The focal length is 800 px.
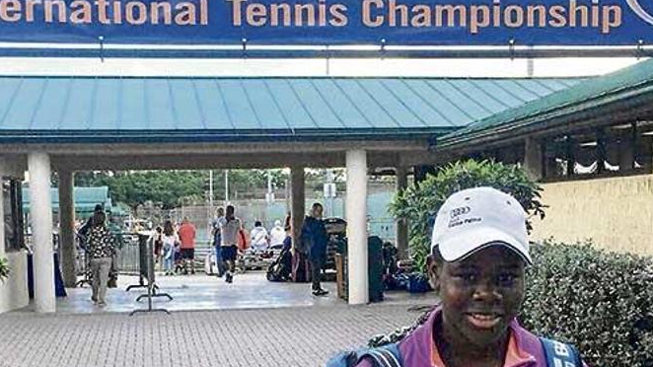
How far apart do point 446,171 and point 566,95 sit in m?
3.11

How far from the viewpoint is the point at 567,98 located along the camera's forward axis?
37.3ft

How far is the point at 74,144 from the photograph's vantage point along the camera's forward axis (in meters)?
13.1

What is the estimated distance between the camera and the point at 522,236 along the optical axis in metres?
1.73

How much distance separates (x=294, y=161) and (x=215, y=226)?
140 inches

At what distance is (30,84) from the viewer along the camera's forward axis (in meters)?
15.8

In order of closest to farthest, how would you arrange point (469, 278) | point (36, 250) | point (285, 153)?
point (469, 278), point (36, 250), point (285, 153)

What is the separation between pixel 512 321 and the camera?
68.3 inches

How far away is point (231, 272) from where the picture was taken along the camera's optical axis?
1814 centimetres

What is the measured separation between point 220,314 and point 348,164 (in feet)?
11.2

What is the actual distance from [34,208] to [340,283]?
5502 millimetres

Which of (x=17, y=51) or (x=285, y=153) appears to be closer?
(x=17, y=51)

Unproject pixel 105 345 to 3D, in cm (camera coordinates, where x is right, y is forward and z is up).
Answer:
(-281, 1004, -206)

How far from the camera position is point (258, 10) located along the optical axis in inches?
195

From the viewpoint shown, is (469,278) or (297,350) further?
(297,350)

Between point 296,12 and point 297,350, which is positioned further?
point 297,350

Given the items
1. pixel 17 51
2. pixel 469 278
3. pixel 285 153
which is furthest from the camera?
pixel 285 153

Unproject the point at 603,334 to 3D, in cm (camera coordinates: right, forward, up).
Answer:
(234, 683, -128)

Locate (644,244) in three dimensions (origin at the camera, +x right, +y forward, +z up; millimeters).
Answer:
(3734, 9506, -714)

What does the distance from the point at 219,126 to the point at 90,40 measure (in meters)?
8.77

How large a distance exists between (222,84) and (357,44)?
11.9 metres

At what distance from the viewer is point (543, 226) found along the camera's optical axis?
41.9 feet

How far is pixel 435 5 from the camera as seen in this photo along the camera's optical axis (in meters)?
5.12
